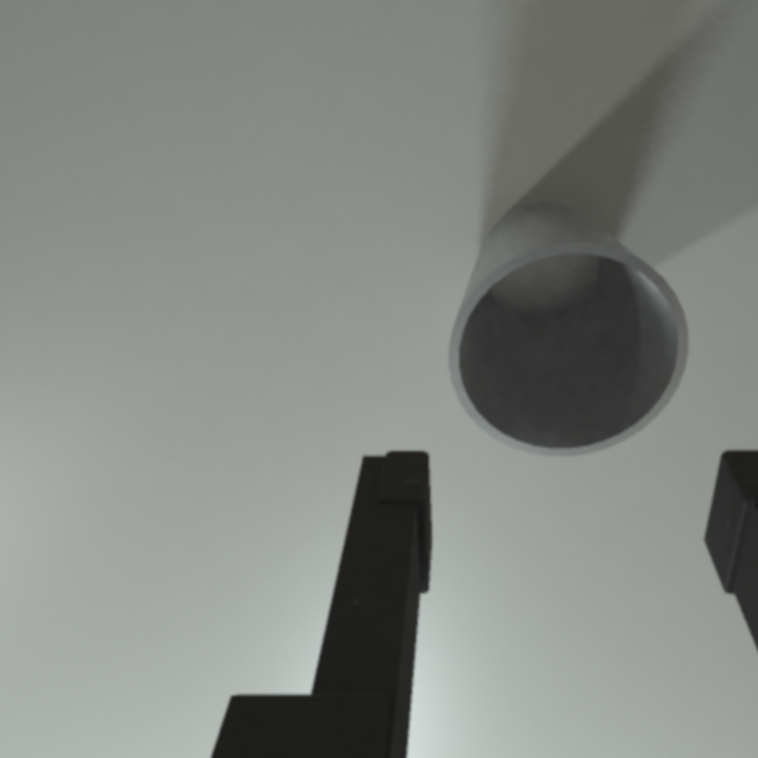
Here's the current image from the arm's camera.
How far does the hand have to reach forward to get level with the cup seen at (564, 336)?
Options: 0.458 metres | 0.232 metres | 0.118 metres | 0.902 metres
0.118 metres
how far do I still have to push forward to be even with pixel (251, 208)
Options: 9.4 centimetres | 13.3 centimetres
13.3 centimetres
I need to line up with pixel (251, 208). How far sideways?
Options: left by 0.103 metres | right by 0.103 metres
left by 0.103 metres
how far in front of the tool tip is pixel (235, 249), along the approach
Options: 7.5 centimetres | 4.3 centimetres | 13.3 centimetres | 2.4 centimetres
13.3 centimetres
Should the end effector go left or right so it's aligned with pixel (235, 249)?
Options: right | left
left
